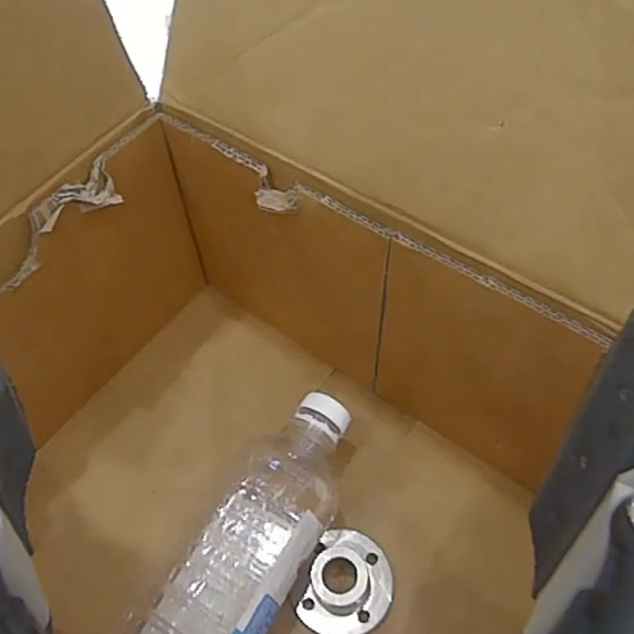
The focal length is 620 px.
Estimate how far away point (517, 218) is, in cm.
23.5
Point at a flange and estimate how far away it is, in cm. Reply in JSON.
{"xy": [345, 584], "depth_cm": 33.1}
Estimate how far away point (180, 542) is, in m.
0.352
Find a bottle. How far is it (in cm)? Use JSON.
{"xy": [239, 580], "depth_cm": 29.6}
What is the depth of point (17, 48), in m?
0.261
